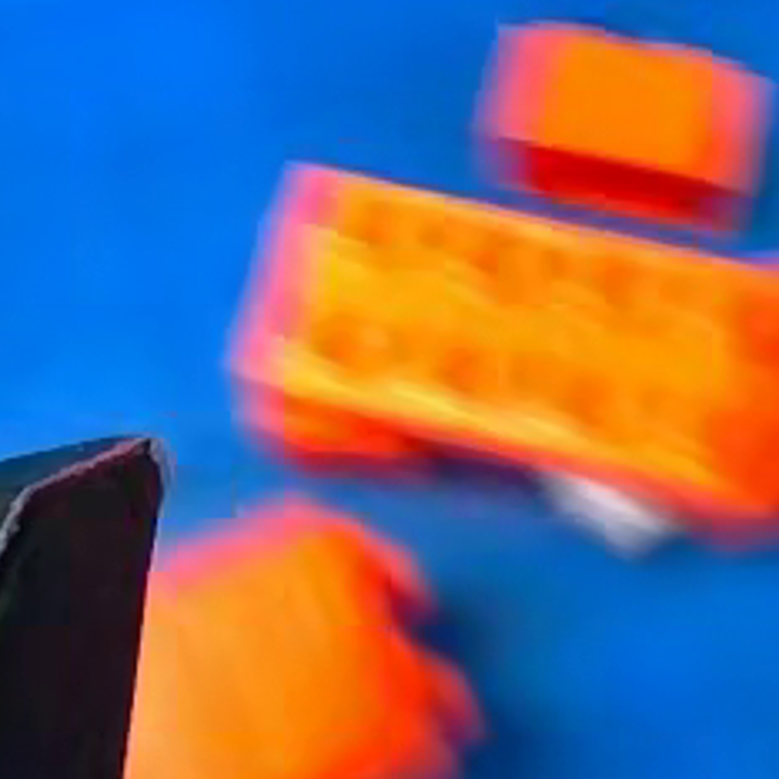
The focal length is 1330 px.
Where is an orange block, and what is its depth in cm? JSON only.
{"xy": [606, 122], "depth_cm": 17.9}
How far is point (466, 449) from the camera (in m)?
0.171
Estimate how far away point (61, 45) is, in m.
0.200
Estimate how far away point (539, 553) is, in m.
0.173
